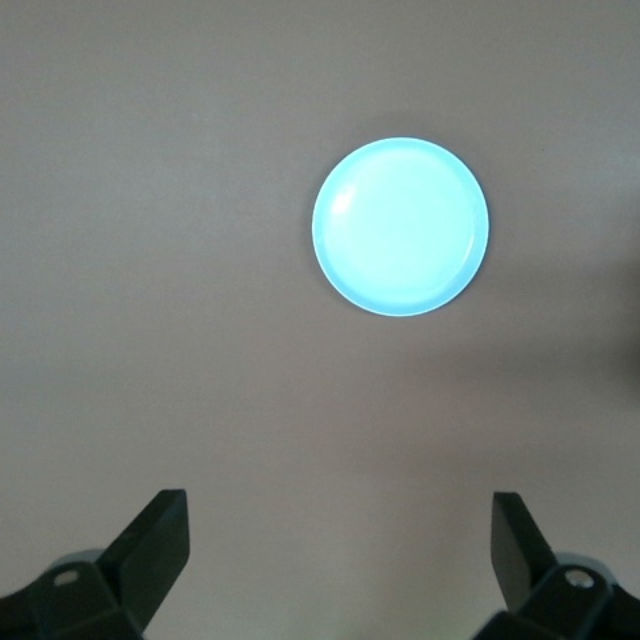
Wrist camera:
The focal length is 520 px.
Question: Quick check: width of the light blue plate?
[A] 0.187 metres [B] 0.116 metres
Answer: A

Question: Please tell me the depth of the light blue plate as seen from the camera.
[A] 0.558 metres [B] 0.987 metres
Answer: A

